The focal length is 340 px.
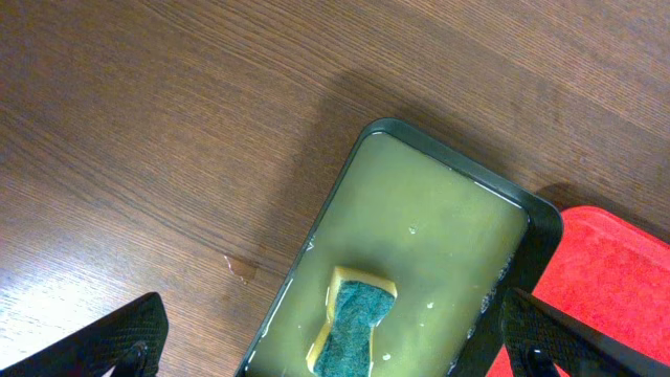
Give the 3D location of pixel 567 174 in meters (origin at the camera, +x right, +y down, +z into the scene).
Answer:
(0.219, -0.014, 0.318)

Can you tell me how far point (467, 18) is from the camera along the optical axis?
0.304m

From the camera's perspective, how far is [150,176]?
294 mm

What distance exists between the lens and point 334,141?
30.2cm

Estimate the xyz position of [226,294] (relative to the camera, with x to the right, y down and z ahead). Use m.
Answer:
(-0.098, 0.095, 0.305)

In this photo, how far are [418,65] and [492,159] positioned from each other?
0.110 meters

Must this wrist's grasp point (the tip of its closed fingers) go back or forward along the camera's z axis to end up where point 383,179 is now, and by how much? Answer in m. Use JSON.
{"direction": "forward", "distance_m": 0.207}

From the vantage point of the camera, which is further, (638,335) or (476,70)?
(638,335)

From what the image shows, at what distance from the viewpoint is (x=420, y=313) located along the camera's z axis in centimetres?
31.4

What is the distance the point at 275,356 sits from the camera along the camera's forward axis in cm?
30.7

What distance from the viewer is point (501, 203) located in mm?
310

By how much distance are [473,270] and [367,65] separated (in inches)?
8.28

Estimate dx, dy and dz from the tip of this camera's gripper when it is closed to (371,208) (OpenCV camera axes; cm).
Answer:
(3.2, -1.6, 20.9)

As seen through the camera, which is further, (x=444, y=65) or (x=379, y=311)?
(x=444, y=65)

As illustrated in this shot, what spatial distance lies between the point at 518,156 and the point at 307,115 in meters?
0.199

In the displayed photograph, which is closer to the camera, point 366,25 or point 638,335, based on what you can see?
point 366,25

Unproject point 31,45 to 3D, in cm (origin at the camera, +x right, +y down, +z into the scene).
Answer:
(-25.5, -12.0, 28.3)

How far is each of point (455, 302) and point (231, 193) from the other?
227mm

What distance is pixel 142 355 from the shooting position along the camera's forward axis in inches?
3.31

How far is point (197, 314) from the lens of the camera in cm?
30.4

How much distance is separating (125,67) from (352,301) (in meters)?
0.277

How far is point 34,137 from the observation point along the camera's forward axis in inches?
11.29

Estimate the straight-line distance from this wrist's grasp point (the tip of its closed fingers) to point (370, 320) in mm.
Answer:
206

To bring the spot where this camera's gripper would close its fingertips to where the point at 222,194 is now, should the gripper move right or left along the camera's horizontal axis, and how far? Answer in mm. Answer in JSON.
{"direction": "left", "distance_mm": 99}

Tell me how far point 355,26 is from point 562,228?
0.244 m
